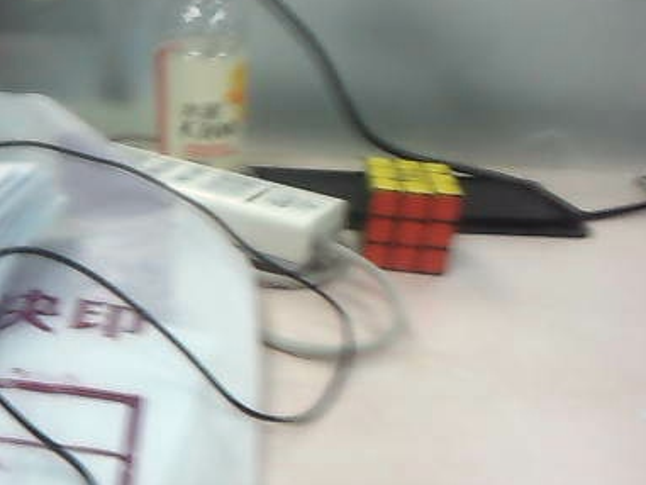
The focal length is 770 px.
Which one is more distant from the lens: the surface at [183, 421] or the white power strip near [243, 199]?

The farther one is the white power strip near [243, 199].

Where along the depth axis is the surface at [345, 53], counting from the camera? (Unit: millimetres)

That's 661 mm.

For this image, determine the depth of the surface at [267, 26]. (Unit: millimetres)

It's about 636 mm away.

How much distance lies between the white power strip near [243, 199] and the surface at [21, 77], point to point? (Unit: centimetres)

I'd say 25.7 cm.

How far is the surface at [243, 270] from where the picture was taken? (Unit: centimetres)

The camera is 41.8 cm from the surface at [243, 270].

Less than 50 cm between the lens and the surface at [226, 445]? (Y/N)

Y.

